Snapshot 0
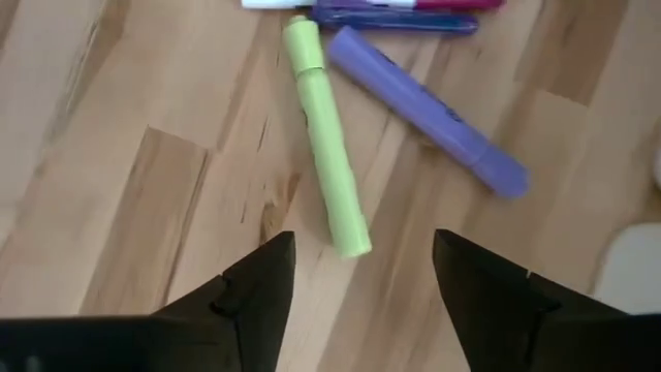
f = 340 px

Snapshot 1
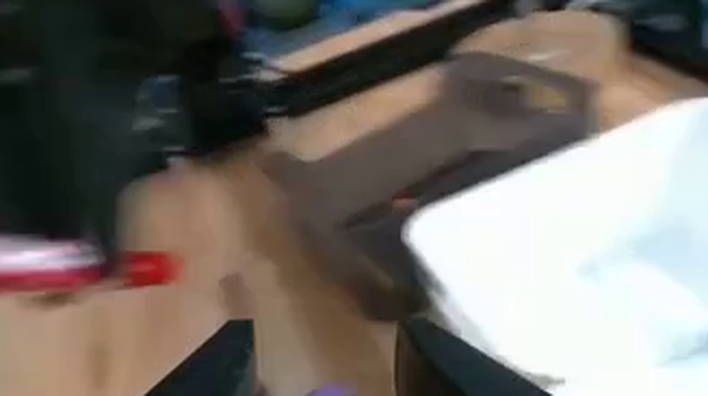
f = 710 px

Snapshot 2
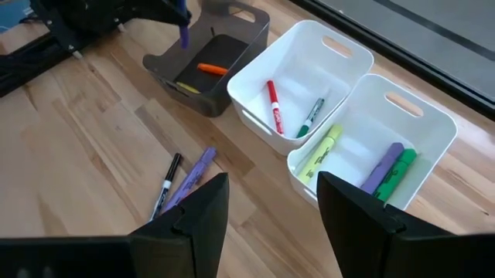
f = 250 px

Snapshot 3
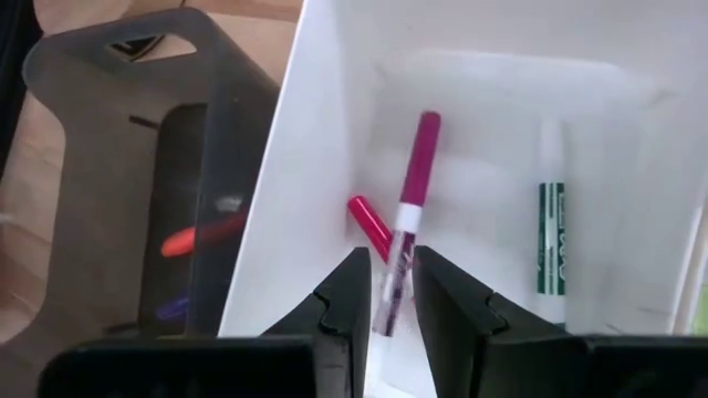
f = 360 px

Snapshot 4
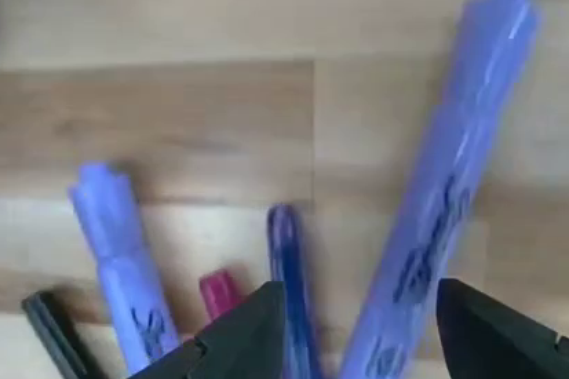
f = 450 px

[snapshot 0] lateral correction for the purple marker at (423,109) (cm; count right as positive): +3
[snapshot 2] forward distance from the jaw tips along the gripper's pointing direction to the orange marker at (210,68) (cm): 38
